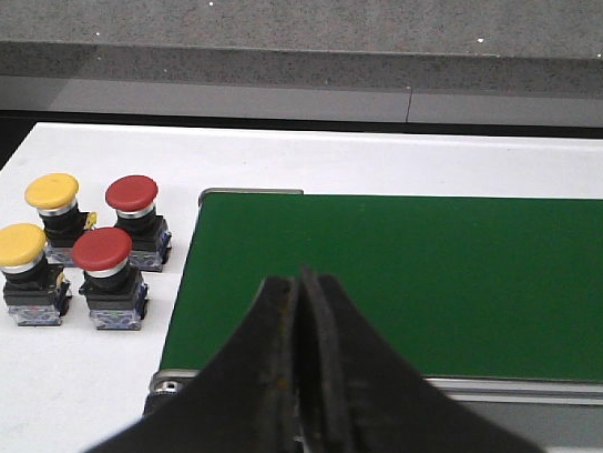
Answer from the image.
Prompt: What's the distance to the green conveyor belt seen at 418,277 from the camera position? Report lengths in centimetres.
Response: 35.4 centimetres

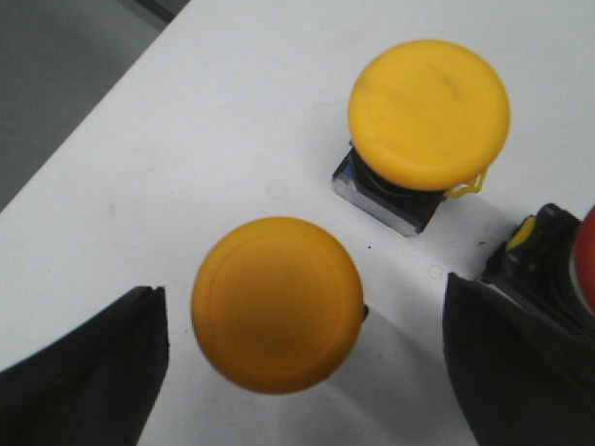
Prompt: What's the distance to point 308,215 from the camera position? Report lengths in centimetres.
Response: 18.6 centimetres

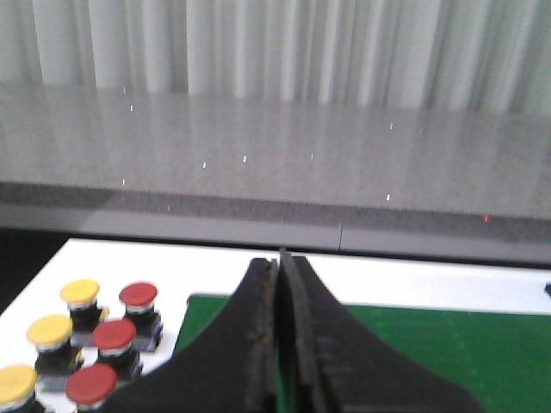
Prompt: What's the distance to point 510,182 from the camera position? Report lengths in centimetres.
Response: 70.8 centimetres

